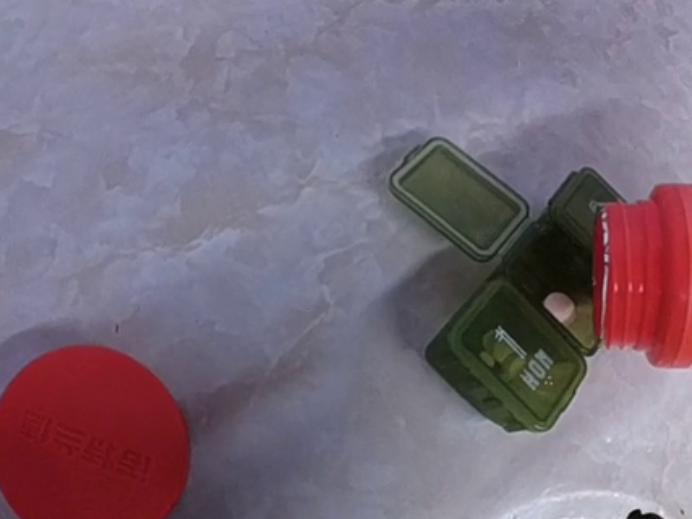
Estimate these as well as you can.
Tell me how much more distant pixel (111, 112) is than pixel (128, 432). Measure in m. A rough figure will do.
0.05
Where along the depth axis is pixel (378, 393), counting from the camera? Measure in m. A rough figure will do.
0.16
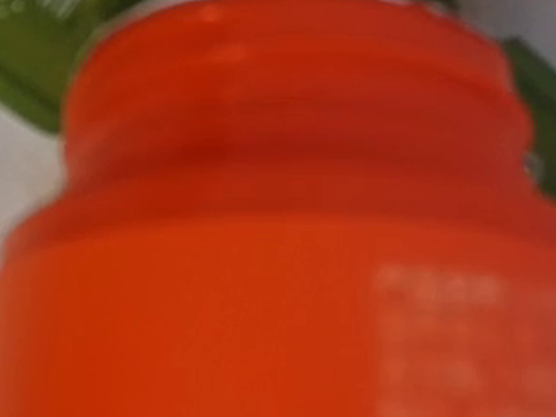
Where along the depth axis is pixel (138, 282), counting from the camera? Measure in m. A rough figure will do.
0.06
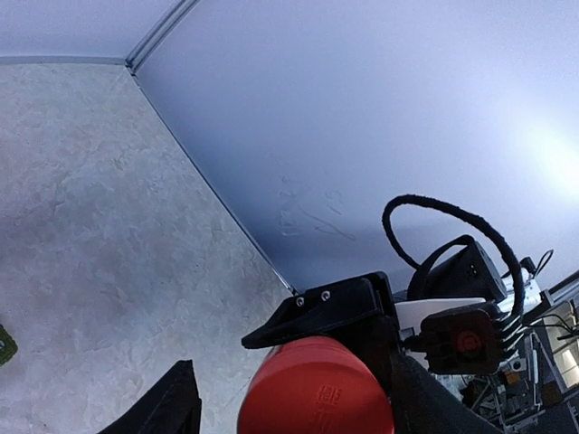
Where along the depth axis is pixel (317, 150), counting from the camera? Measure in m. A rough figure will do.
0.62
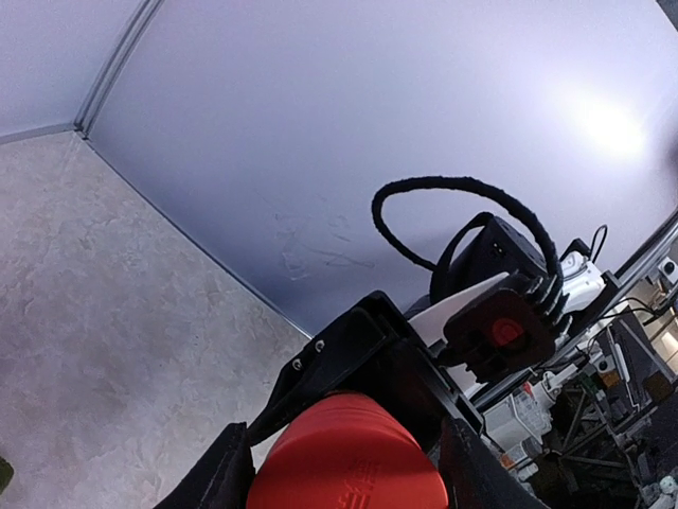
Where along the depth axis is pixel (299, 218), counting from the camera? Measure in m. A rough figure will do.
0.65
